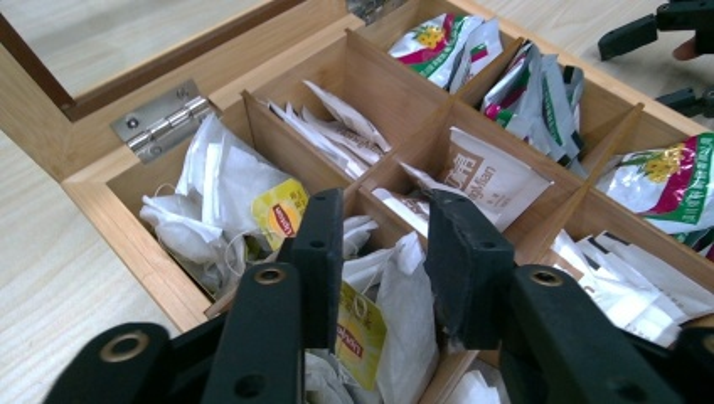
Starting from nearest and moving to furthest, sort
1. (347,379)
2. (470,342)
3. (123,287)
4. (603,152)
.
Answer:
(470,342) < (347,379) < (603,152) < (123,287)

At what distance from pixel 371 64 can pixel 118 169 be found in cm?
13.0

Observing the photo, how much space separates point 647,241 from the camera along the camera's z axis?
0.148m

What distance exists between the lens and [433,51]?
0.217 m

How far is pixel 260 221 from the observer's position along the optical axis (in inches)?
5.66

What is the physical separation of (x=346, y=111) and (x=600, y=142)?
0.144 metres

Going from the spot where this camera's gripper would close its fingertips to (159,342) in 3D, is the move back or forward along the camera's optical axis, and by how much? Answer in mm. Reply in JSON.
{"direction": "back", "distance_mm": 57}

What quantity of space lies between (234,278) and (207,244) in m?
0.024

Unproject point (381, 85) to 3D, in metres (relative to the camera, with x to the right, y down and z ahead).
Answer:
(0.014, -0.063, 0.198)

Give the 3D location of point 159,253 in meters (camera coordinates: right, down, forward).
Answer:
(-0.068, 0.018, 0.125)

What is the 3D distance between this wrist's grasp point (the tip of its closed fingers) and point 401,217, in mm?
28

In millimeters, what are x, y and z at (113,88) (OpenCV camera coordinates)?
(-93, -43, 139)

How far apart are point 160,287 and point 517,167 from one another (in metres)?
0.149

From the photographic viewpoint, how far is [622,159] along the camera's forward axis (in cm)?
18.7

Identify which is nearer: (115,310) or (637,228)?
(637,228)

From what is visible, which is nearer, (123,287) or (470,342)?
(470,342)

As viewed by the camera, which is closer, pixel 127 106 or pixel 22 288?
pixel 127 106

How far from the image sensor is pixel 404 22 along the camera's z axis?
0.225 meters

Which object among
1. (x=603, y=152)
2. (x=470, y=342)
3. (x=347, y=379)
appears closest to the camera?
(x=470, y=342)

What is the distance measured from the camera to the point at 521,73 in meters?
0.190

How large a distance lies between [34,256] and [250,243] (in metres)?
0.137

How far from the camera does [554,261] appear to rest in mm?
152

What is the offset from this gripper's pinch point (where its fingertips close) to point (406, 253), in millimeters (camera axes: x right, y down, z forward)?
(4, 8, -9)

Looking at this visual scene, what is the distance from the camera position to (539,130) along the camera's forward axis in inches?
6.49

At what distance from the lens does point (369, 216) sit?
0.149m

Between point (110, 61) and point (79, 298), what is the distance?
7.30 inches

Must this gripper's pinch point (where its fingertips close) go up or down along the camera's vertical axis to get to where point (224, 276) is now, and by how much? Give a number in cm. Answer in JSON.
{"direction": "down", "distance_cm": 2.4}
